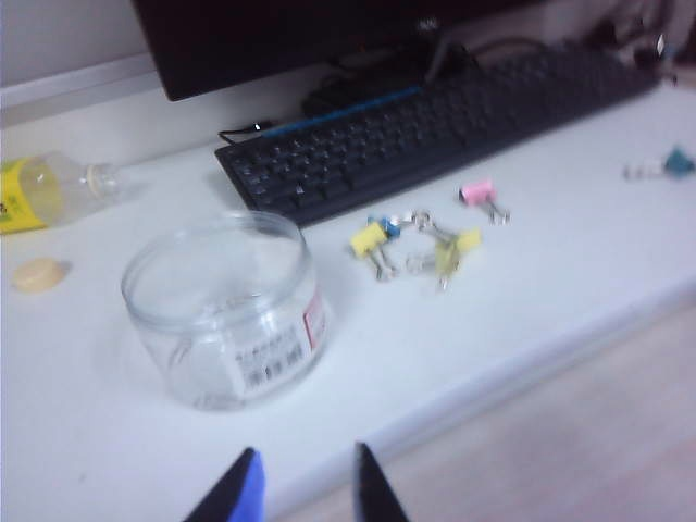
Pick whichever of the yellow-labelled bottle and the small pale cap is closer to the fingertips. the small pale cap
Is the box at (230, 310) still farther away than 18 cm along the line the tool tip is pointing? no
My fingers vs the box: how far apart, left to right? left: 5.2 cm
